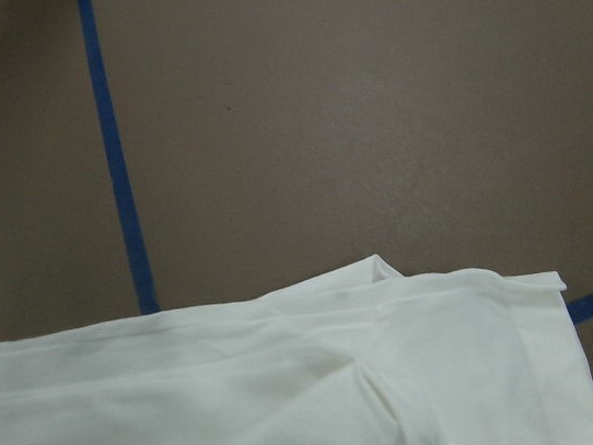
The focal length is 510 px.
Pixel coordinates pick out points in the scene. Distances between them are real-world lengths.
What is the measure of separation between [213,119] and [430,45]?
0.14 meters

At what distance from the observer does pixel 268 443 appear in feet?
0.71

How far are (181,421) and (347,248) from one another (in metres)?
0.11

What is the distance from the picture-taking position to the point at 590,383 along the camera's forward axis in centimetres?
21.4

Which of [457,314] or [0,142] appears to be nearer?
[457,314]

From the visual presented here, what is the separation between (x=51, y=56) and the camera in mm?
354

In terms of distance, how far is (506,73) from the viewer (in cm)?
30.0

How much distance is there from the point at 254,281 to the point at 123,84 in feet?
0.56

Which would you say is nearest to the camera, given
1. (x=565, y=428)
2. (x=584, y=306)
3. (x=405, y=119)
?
(x=565, y=428)

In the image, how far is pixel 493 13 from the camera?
12.72 inches

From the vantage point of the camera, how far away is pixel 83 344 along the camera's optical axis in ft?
0.82

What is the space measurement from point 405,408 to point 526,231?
10.8 centimetres

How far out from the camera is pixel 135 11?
0.36 metres

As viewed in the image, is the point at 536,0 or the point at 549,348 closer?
the point at 549,348

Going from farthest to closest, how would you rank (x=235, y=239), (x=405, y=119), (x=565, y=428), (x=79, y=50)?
1. (x=79, y=50)
2. (x=405, y=119)
3. (x=235, y=239)
4. (x=565, y=428)

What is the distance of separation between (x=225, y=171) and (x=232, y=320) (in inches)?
3.56

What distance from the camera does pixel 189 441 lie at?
0.731 feet

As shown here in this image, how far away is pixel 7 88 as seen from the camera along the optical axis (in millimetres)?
344

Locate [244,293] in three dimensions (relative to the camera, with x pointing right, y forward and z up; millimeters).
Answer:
(-26, 256, -36)

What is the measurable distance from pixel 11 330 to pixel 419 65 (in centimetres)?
27.4

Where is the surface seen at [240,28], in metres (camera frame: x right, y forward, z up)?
(-0.039, 0.344, 0.133)

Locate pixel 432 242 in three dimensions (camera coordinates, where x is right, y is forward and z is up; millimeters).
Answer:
(69, 257, -10)
